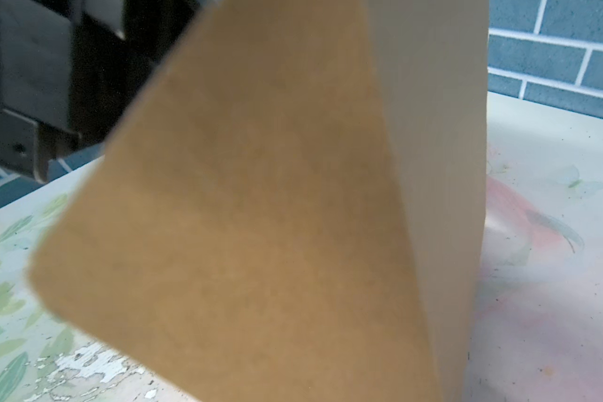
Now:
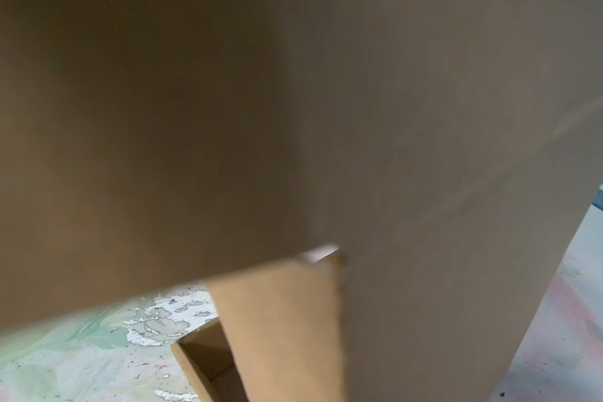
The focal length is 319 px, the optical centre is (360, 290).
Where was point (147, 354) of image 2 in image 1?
out of view
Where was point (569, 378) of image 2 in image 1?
[523, 274]
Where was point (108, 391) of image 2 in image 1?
out of view
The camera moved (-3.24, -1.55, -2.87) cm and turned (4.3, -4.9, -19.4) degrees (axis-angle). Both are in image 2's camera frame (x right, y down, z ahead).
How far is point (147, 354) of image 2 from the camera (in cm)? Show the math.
Same point in image 1: out of view, so can't triangulate
Estimated depth ≈ 26.2 cm
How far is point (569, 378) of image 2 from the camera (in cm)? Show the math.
Same point in image 1: (523, 274)
Lens distortion: small, but non-square pixels can throw off triangulation
Estimated depth ≈ 26.0 cm
